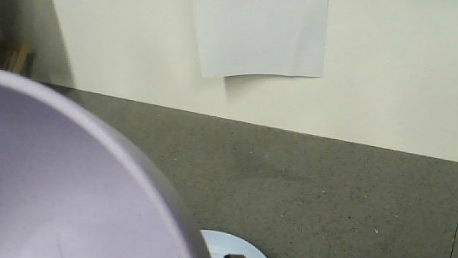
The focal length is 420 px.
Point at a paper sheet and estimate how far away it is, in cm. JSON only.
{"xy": [252, 31], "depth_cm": 67.5}
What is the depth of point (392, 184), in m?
0.641
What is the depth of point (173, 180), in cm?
71.6
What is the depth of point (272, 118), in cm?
79.5
